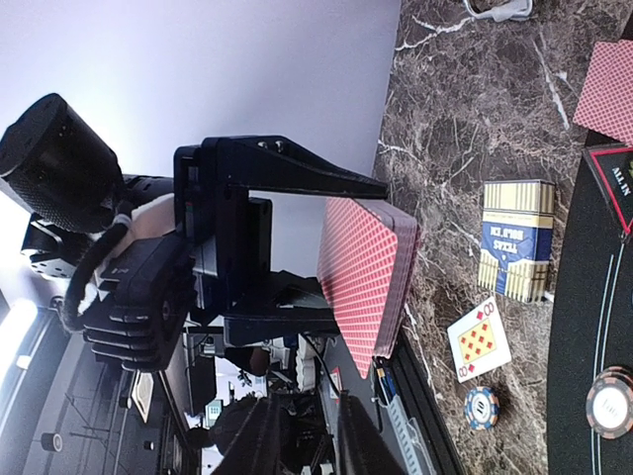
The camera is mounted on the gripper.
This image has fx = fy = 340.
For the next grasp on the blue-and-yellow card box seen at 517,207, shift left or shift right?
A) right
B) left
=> A)
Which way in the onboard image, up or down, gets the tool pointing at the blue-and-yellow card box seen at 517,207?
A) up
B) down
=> A)
